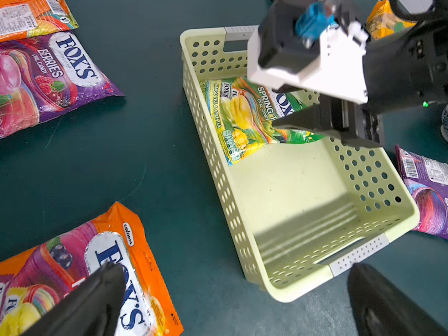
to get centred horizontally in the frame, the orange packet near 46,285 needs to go right.
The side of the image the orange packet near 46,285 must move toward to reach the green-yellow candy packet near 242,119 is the right.
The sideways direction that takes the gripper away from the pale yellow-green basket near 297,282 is left.
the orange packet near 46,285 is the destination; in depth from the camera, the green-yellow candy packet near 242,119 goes closer
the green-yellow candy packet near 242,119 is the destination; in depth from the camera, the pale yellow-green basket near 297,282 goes farther
